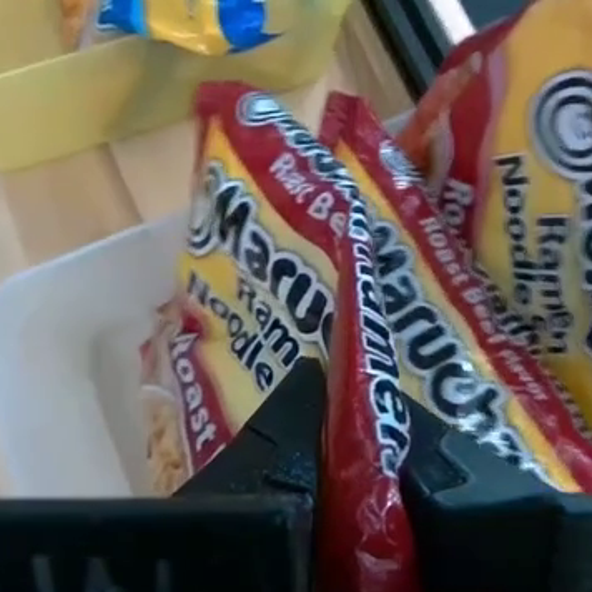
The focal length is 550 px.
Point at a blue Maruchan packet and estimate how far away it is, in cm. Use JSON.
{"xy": [217, 27], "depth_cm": 16.0}
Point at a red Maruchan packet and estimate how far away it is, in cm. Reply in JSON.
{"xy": [571, 140], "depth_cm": 12.0}
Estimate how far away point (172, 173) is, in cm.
24.3
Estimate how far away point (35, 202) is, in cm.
24.2
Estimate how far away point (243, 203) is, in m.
0.126
